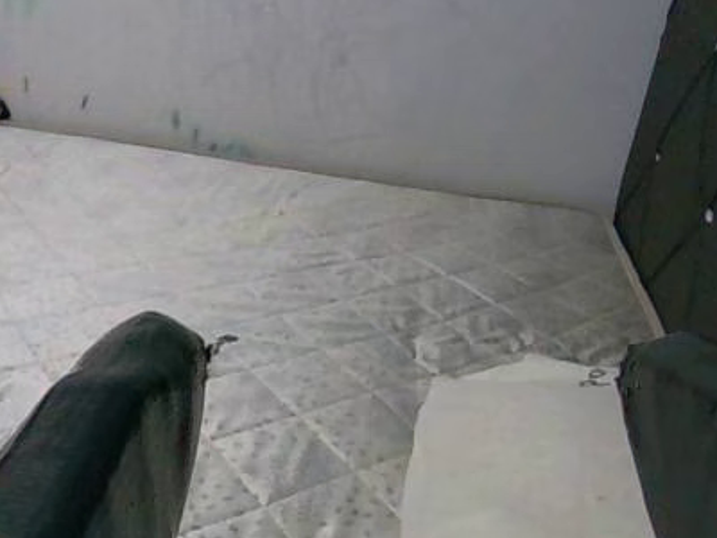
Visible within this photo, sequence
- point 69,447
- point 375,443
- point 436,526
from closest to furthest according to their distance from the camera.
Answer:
1. point 69,447
2. point 436,526
3. point 375,443

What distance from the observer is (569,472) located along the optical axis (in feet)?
1.572

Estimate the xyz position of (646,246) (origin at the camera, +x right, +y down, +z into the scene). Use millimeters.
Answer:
(436, -32, 1117)

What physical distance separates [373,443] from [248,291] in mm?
330

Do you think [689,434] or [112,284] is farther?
[112,284]

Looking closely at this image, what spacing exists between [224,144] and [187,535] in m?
0.990

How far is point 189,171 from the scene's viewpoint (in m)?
1.351

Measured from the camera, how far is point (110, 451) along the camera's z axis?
0.066m

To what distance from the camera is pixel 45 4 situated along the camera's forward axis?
141.2 centimetres

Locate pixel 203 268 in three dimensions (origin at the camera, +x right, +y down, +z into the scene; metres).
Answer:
(-0.214, 0.000, 1.018)

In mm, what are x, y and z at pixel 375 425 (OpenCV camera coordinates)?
(18, 162, 744)

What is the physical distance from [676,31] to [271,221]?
2.265 ft

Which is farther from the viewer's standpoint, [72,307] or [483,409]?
[72,307]

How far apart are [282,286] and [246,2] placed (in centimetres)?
61.5

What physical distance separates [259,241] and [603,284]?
1.702ft

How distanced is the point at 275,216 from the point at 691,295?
636mm

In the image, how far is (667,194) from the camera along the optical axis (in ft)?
3.469

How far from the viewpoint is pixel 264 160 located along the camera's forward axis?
1449 mm

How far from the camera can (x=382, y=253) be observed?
1.122 meters

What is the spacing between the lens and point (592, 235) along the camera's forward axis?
1251 mm

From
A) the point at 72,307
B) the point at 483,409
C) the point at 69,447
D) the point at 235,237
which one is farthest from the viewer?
the point at 235,237

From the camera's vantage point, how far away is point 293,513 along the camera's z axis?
0.620 metres

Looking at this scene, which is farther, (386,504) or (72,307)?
(72,307)
